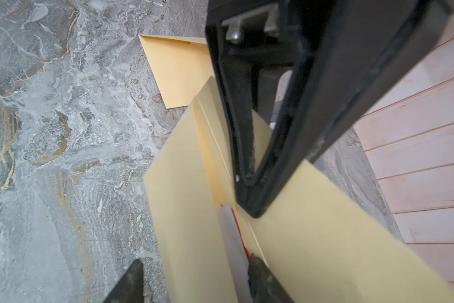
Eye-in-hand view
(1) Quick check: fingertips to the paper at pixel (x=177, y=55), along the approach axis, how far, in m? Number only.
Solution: 0.27
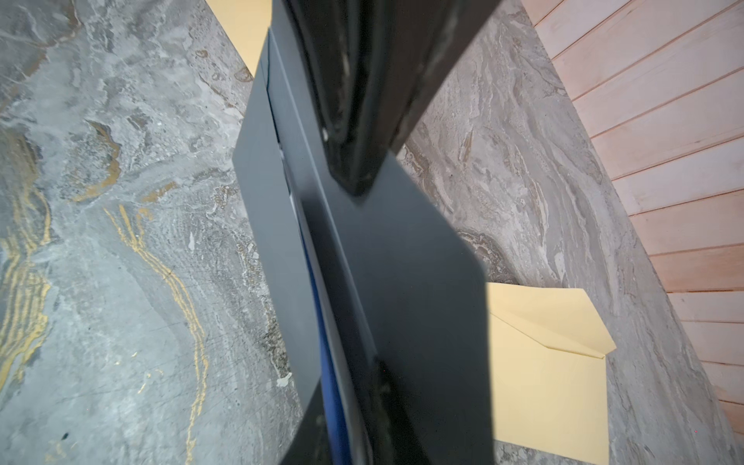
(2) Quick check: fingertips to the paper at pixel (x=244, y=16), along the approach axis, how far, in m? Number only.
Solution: 0.23
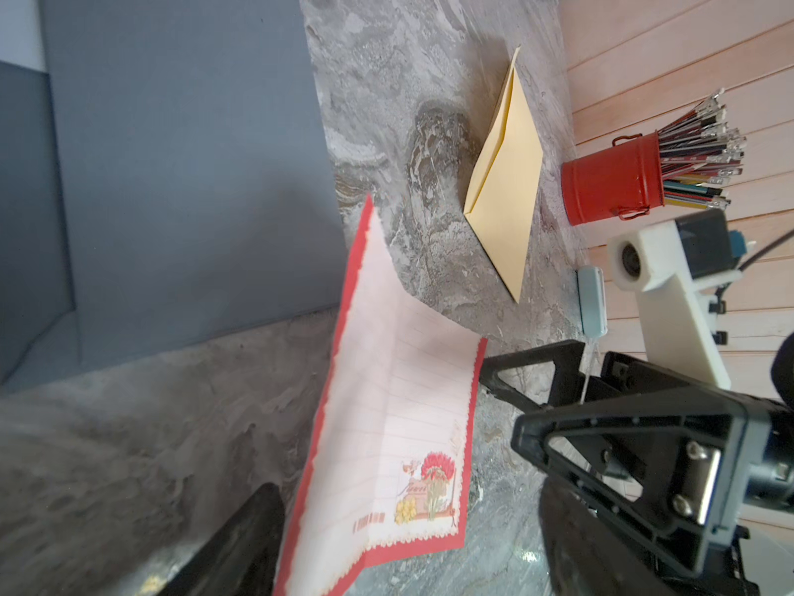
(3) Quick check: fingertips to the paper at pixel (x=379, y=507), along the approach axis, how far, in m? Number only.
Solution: 0.04
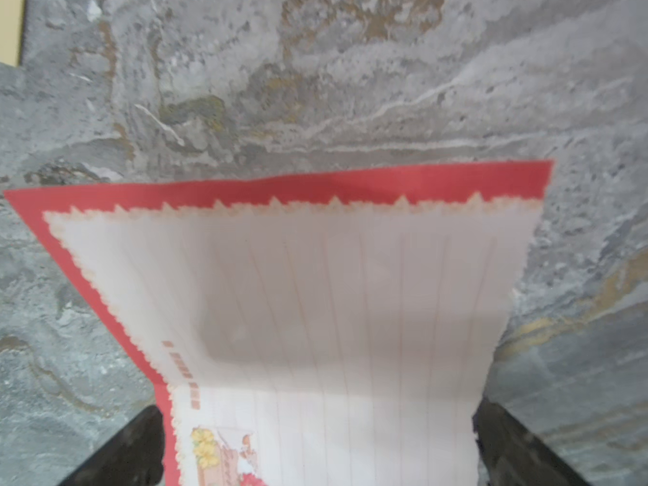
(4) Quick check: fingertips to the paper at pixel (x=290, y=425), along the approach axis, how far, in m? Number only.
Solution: 0.02
